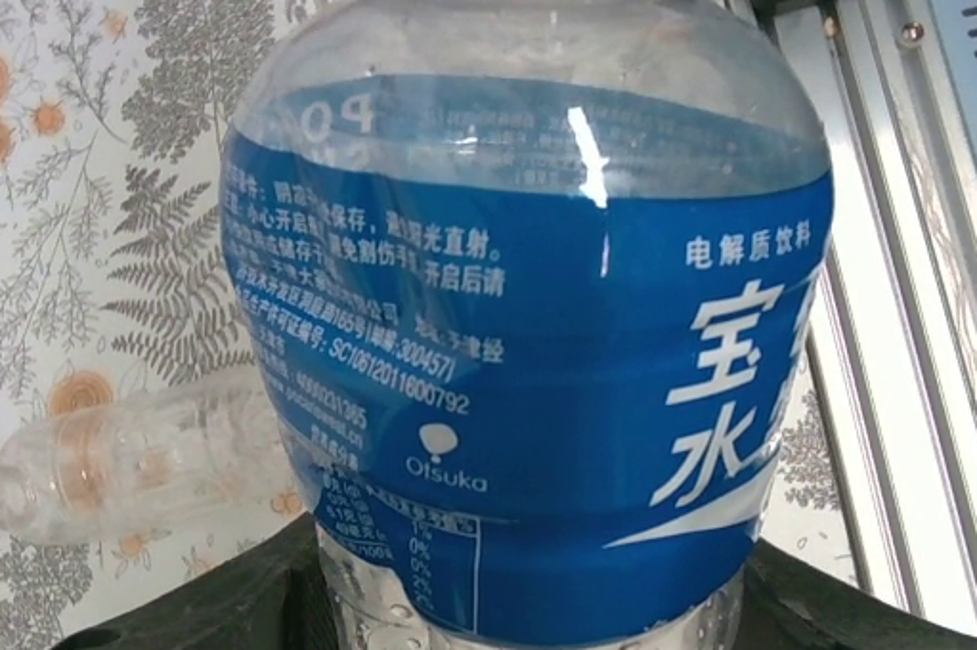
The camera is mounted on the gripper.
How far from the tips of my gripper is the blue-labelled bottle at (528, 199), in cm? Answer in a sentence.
The separation between the fingertips and the blue-labelled bottle at (528, 199) measures 10.0 cm.
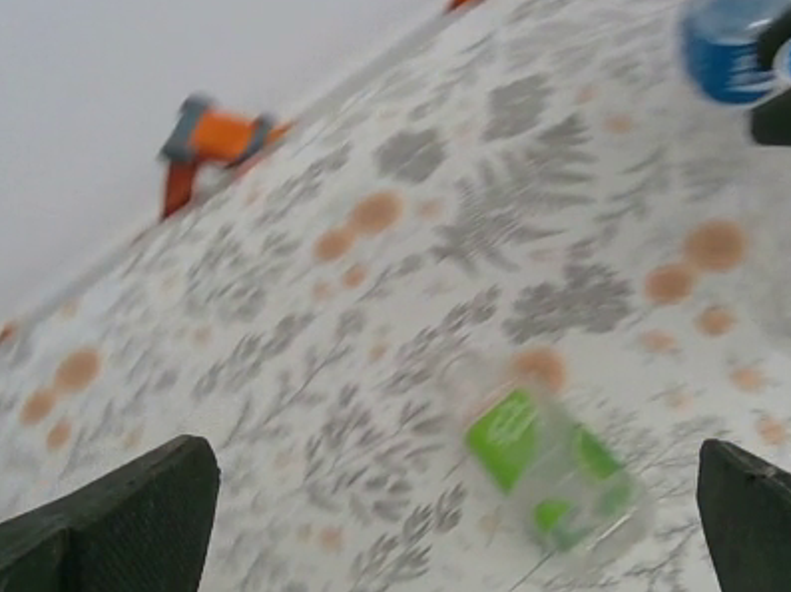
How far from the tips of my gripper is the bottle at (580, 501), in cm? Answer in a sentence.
The separation between the fingertips and the bottle at (580, 501) measures 25.9 cm.
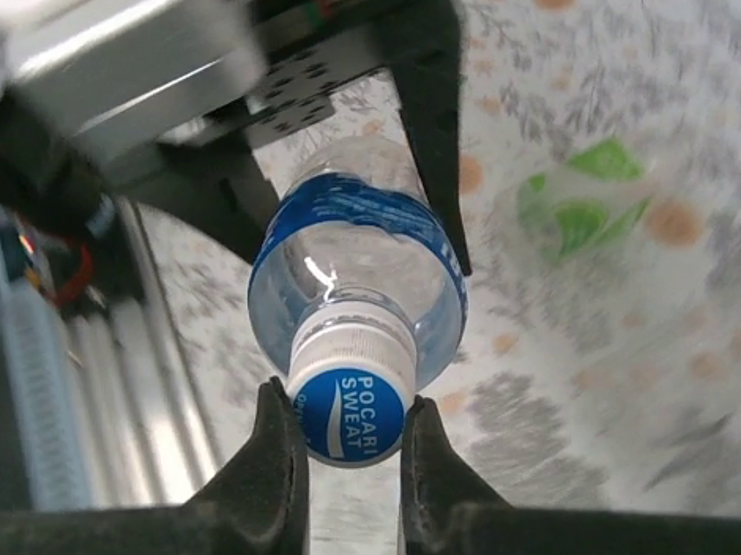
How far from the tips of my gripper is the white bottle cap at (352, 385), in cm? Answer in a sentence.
The separation between the fingertips and the white bottle cap at (352, 385) measures 2.2 cm.
